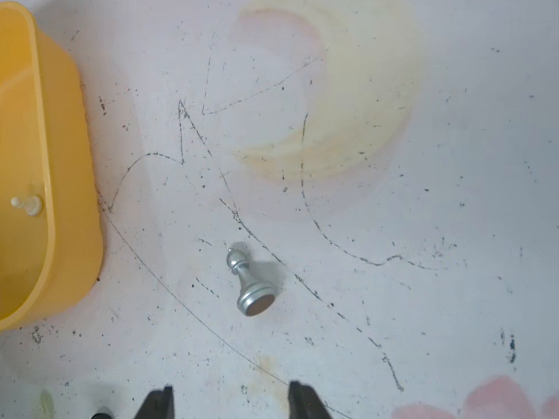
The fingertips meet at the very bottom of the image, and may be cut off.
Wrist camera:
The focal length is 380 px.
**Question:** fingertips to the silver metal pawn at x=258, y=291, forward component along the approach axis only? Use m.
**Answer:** Approximately 0.117 m.

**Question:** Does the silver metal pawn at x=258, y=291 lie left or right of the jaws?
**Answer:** Right, as far as I can tell.

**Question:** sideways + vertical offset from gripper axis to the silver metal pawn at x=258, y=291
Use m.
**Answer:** Move the gripper 0.019 m right and 0.065 m down.

